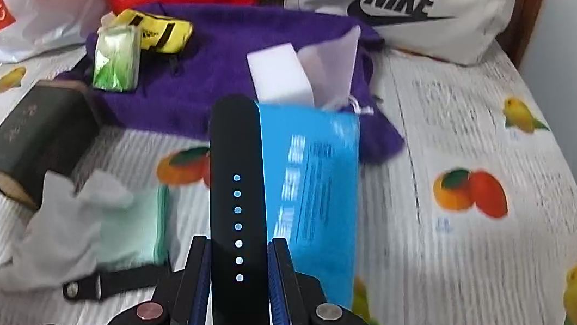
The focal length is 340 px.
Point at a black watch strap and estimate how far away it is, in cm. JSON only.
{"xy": [238, 227], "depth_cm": 11.7}
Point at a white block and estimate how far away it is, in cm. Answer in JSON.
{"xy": [279, 72], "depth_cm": 31.2}
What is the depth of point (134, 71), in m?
0.358
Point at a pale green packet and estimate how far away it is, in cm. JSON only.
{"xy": [117, 61], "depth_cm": 34.8}
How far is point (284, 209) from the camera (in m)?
0.195
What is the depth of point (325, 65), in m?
0.333
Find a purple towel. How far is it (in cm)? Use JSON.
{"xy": [233, 53], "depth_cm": 39.8}
